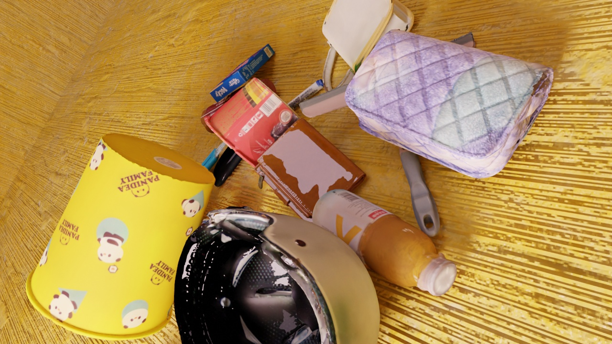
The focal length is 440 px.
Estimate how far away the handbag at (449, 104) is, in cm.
49.4
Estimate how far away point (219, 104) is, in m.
0.838
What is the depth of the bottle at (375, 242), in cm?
49.8
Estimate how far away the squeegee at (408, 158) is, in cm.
54.7
